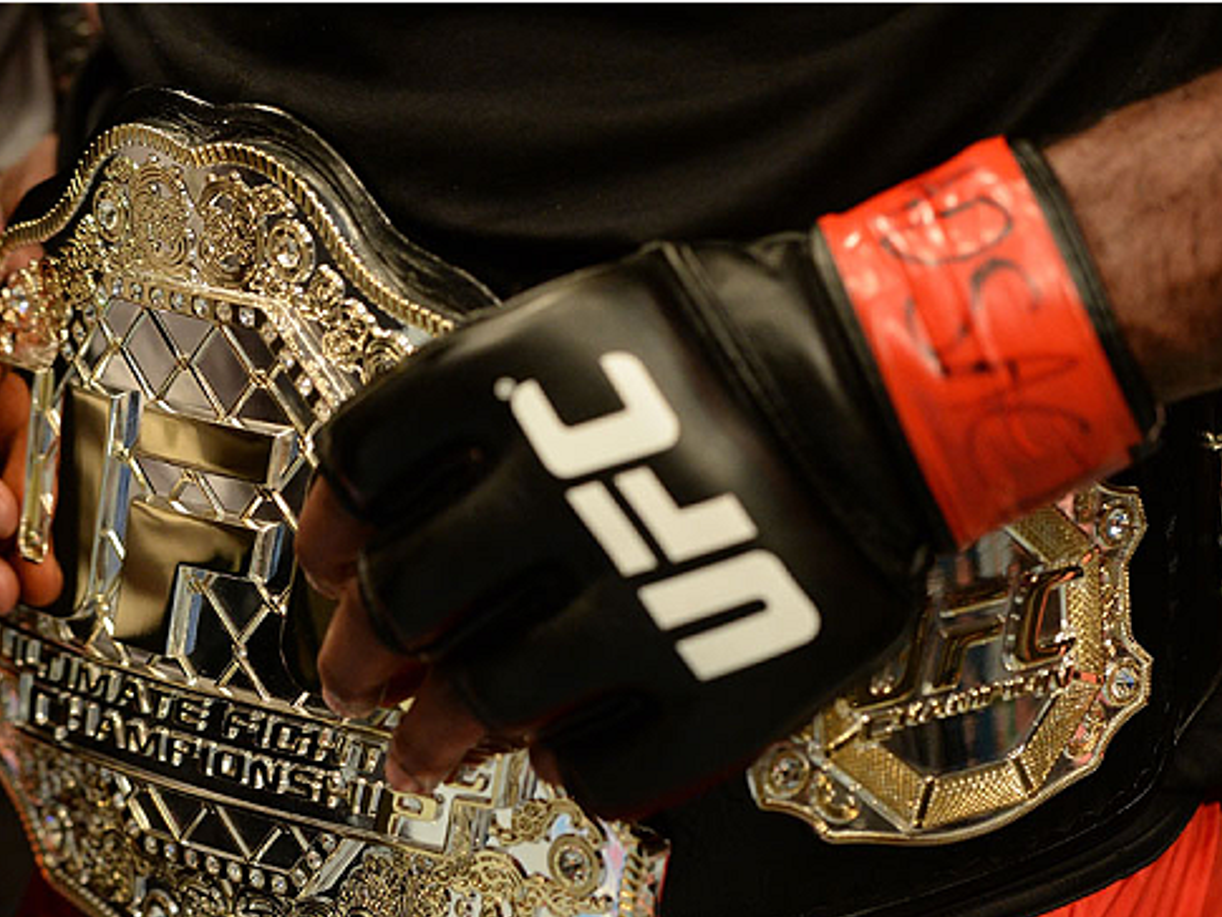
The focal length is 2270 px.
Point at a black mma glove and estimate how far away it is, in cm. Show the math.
Location: (726, 467)
Edge pixels: (379, 633), (1097, 293)
Apparent size = √((1097 - 379)² + (633 - 293)²) = 794 px
Physical size ≈ 17.8 cm
Distance = focal length · physical size / apparent size = 2270 · 17.8 / 794 = 50.9 cm
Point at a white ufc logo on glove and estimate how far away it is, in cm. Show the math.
Location: (666, 525)
Edge pixels: (510, 379), (774, 656)
Apparent size = √((774 - 510)² + (656 - 379)²) = 383 px
Physical size ≈ 8.6 cm
Distance = focal length · physical size / apparent size = 2270 · 8.6 / 383 = 51.0 cm
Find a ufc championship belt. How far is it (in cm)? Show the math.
Location: (225, 620)
Edge pixels: (34, 479), (1001, 822)
Apparent size = √((1001 - 34)² + (822 - 479)²) = 1026 px
Physical size ≈ 28.1 cm
Distance = focal length · physical size / apparent size = 2270 · 28.1 / 1026 = 62.2 cm
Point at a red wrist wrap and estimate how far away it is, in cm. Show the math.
Location: (981, 341)
Edge pixels: (915, 180), (1046, 497)
Apparent size = √((1046 - 915)² + (497 - 180)²) = 343 px
Physical size ≈ 7.6 cm
Distance = focal length · physical size / apparent size = 2270 · 7.6 / 343 = 50.3 cm
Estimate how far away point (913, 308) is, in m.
0.51
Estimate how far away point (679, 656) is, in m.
0.51
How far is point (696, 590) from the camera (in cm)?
50.8
